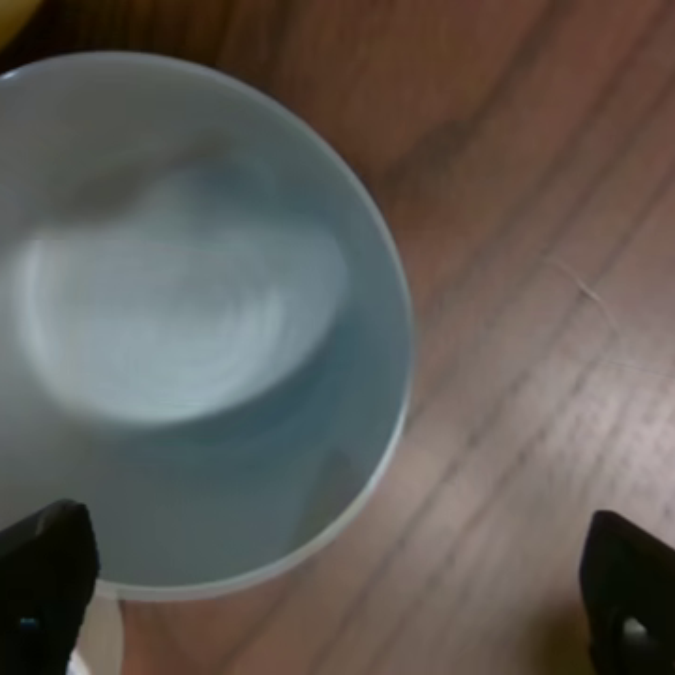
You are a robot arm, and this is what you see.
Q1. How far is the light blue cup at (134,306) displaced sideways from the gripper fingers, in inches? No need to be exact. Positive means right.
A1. -2

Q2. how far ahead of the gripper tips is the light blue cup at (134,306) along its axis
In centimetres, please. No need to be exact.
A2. 9

